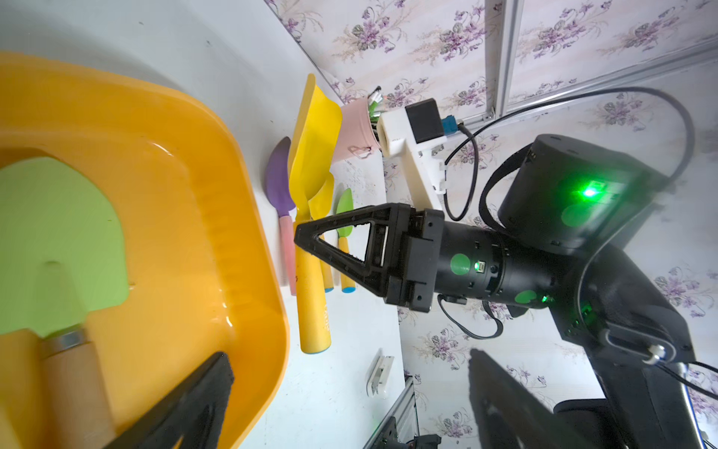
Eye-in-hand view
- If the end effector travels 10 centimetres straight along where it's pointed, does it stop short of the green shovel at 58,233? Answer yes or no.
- No
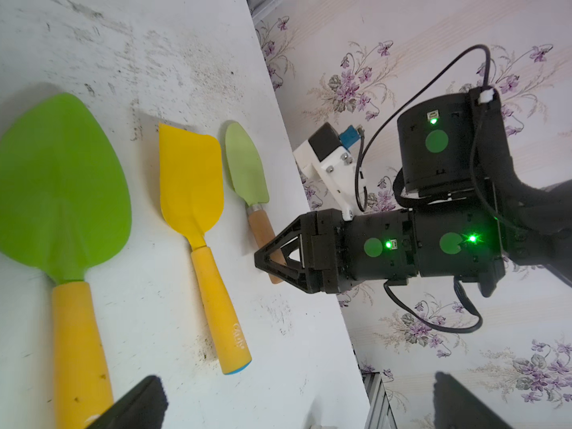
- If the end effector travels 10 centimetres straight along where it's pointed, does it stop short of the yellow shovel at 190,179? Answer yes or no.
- Yes
